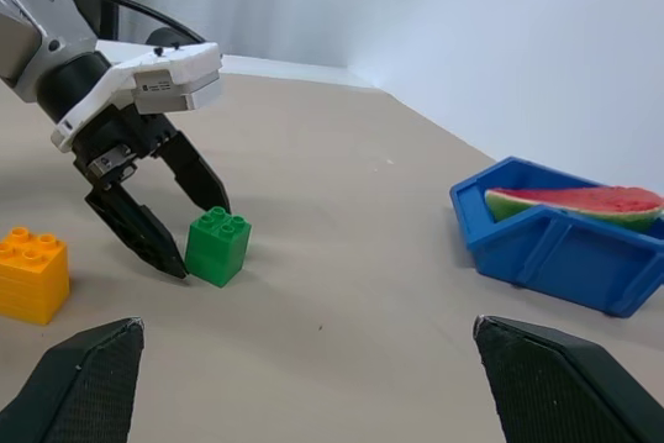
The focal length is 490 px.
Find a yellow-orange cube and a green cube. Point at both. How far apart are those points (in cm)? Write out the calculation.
Yellow-orange cube: pixel (26, 268), depth ≈ 23.3 cm
Green cube: pixel (217, 238), depth ≈ 29.4 cm
Gap across the image ≈ 8.8 cm
Depth gap = 29.4 - 23.3 = 6.1 cm
Straight-line distance = √(gap across the image² + depth gap²) = √(8.8² + 6.1²) = 10.7 cm
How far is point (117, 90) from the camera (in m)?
0.263
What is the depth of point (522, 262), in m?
0.380
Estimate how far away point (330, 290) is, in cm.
33.5
